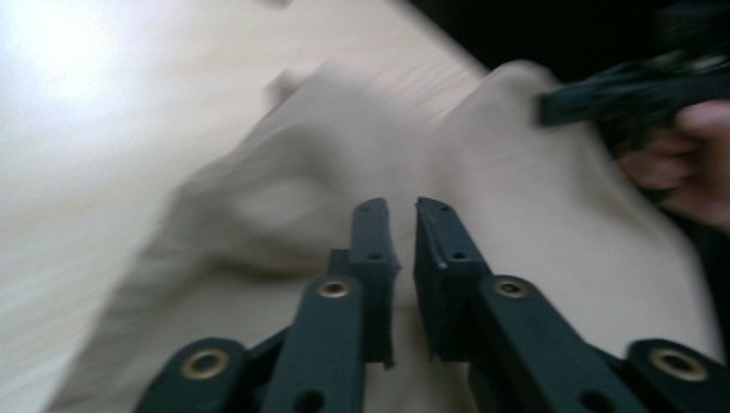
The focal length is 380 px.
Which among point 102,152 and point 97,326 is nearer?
point 97,326

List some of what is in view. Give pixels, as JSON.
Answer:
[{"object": "blurred cloth", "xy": [284, 198]}]

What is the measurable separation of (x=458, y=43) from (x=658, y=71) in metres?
0.34

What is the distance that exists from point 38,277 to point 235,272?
0.07 metres

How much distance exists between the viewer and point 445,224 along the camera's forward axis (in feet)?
0.30

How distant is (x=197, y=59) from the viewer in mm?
258

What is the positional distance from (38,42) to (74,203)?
0.374 ft

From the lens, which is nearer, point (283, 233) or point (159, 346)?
point (159, 346)

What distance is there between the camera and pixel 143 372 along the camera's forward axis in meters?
0.12

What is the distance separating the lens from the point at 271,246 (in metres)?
0.17

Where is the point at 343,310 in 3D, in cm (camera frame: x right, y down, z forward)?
(-0.4, 1.8, 6.3)

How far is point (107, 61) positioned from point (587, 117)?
0.32 metres

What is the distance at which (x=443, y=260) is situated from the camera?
77 millimetres

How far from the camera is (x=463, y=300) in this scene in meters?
0.08

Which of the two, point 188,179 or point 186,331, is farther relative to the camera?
point 188,179

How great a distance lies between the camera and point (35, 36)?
8.11 inches

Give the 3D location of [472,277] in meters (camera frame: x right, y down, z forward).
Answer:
(0.022, 0.014, 0.075)

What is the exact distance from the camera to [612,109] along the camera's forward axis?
25.8 cm
